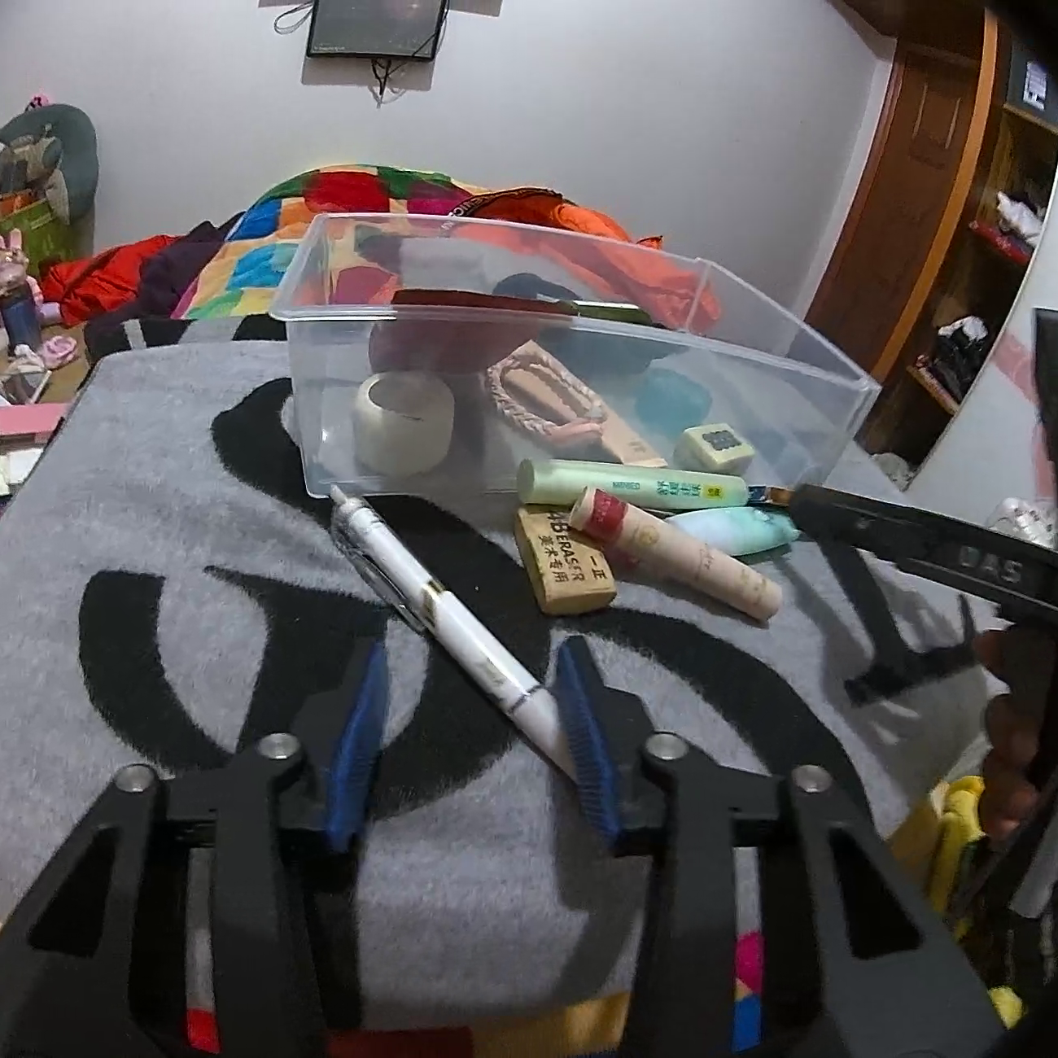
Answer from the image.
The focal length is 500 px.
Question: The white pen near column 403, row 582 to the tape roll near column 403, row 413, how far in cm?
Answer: ~5.3 cm

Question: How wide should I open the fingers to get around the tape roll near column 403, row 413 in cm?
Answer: ~3.2 cm

